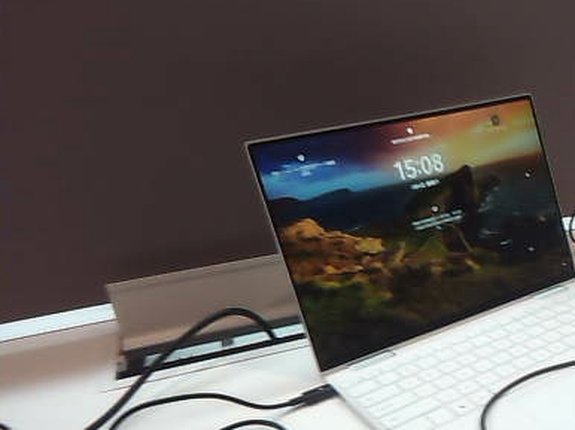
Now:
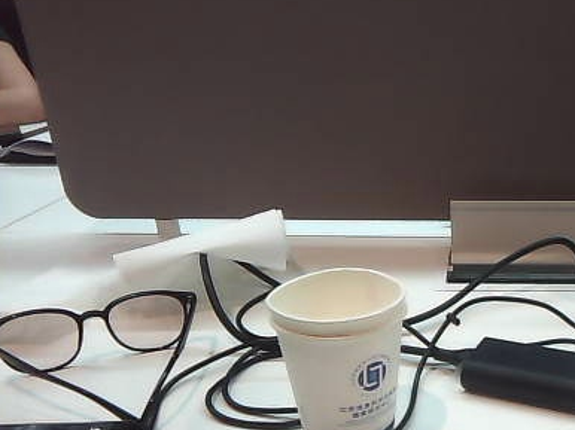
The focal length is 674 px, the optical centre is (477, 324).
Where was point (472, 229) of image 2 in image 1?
[140, 310]
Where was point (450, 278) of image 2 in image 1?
[120, 372]
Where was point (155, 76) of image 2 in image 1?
out of view
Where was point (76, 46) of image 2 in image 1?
out of view
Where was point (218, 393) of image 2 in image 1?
out of view
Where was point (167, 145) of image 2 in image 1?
out of view
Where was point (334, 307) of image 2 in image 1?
out of view
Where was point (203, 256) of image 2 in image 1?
out of view
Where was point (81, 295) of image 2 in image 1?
out of view
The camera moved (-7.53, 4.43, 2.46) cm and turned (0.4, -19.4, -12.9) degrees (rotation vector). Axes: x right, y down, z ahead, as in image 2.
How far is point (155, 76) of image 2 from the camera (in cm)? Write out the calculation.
In image 1: out of view, so can't triangulate
Depth ≈ 67.6 cm
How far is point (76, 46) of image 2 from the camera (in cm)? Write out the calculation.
In image 1: out of view, so can't triangulate
Depth ≈ 66.4 cm
